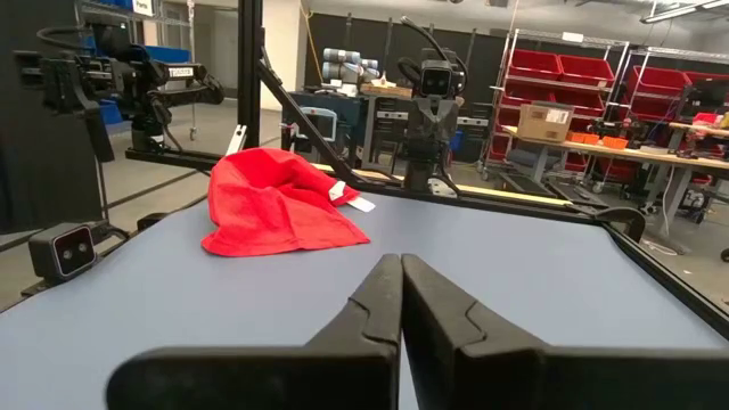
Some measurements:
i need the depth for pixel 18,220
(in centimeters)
About 203.4 cm.
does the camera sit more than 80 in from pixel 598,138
Yes.
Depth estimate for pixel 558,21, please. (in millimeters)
About 4158 mm.
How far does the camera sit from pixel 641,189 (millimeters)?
About 3771 mm.
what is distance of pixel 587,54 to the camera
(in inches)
About 165.7 in.
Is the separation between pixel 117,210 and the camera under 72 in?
No.
